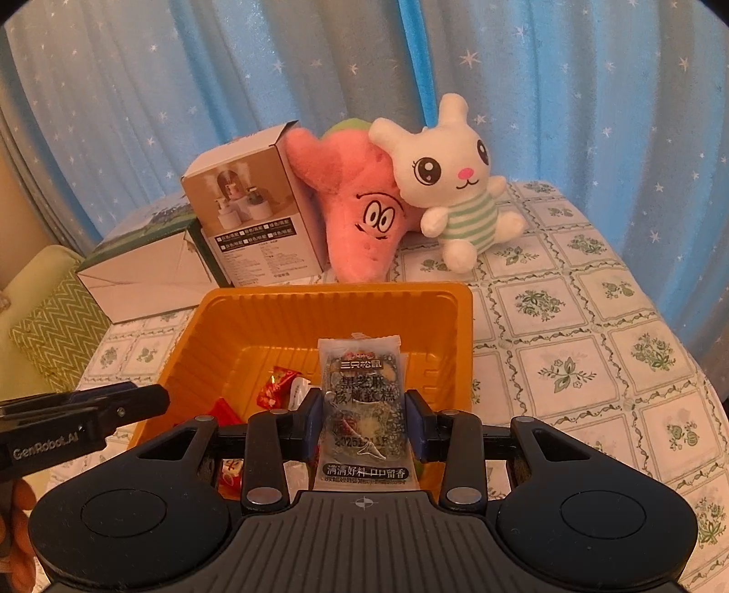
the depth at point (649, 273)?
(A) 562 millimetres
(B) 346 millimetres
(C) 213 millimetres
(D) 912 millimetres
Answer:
A
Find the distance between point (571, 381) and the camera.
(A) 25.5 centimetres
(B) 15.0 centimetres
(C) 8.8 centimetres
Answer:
A
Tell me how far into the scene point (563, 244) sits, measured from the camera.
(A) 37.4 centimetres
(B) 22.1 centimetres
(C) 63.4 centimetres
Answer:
A
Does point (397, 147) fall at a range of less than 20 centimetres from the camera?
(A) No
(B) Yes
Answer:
A
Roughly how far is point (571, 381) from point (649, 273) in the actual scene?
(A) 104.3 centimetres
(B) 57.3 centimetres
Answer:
B
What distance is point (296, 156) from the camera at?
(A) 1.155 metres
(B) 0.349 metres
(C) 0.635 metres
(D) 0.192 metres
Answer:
B
